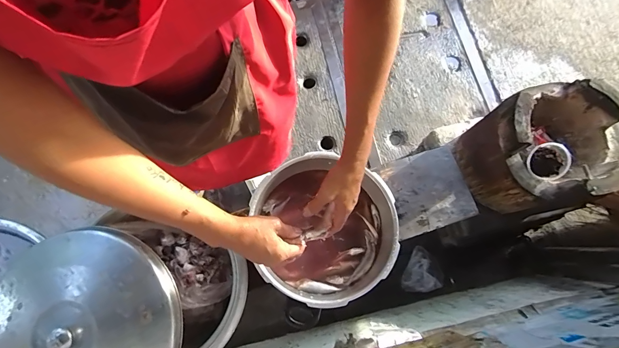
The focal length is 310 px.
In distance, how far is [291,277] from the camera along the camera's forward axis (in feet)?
2.234

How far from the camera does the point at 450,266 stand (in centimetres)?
123.5

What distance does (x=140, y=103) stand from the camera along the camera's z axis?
13.29 inches

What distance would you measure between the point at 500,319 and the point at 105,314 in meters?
0.854

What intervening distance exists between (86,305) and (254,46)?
0.548 meters

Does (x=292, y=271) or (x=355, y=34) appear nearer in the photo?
(x=355, y=34)

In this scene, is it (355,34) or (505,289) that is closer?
(355,34)

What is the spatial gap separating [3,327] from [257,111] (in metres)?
0.625

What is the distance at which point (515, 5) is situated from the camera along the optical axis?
1.589 m

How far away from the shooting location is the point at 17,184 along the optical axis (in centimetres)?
118.3

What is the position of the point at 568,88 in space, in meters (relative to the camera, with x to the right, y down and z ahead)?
(0.690, -0.228, 0.870)

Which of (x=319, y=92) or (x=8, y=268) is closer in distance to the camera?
(x=8, y=268)

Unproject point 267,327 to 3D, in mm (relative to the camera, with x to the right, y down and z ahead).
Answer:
(-169, 606, 1206)

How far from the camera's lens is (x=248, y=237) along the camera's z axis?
42.2 centimetres

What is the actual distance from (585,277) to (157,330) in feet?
3.879

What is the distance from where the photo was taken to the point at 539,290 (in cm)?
96.1

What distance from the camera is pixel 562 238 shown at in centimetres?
121.8

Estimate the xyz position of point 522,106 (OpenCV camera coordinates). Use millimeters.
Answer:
(529, -168, 808)

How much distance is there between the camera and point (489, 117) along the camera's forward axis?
91.8 centimetres

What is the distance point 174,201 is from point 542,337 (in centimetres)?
72.3

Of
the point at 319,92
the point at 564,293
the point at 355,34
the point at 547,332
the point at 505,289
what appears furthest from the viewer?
the point at 319,92

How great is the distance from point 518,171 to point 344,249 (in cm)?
51.6

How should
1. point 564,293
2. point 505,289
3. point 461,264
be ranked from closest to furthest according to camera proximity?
point 564,293, point 505,289, point 461,264
